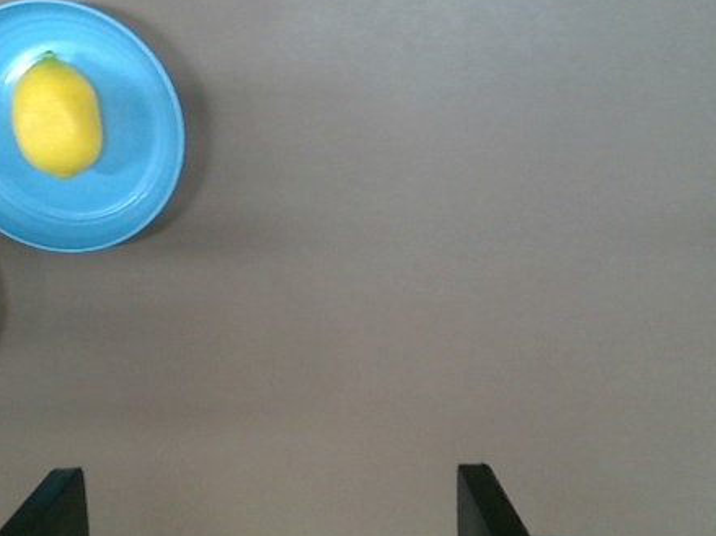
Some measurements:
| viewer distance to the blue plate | 53 cm. |
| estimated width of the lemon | 8 cm. |
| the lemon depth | 45 cm. |
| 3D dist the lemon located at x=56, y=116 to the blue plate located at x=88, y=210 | 10 cm. |
